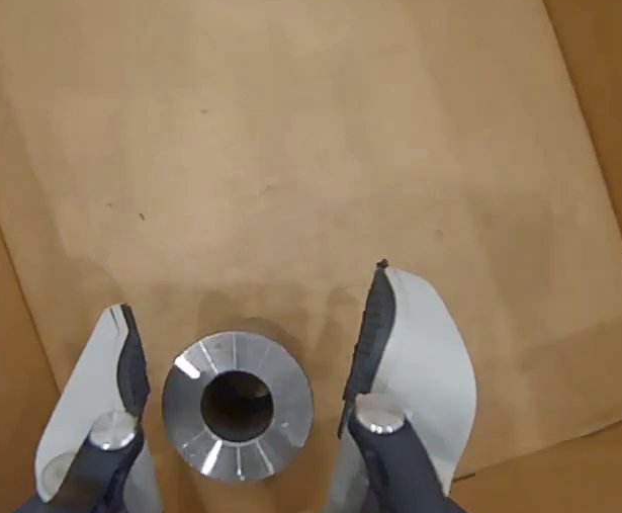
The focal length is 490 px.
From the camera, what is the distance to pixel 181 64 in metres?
0.166

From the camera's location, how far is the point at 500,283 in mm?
167

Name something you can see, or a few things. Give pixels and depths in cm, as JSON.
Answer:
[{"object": "silver metal bushing", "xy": [237, 404], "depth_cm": 11.2}]

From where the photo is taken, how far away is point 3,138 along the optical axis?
0.163 meters

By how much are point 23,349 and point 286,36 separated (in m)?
0.136

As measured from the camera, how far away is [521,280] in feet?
0.550

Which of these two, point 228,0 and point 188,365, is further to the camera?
point 228,0

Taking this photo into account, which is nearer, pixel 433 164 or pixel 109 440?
pixel 109 440

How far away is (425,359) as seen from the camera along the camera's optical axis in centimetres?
10.1

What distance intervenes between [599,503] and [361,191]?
4.53 inches

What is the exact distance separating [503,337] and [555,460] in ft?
0.142

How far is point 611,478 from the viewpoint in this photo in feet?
0.454

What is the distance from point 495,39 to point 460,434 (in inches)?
5.28

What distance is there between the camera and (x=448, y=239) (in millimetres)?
167

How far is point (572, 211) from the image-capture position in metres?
0.169

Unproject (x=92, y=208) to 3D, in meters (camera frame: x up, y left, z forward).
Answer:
(0.017, 0.076, 0.163)

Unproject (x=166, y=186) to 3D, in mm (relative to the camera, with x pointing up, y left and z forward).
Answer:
(24, 50, 165)

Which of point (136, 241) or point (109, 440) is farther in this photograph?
point (136, 241)
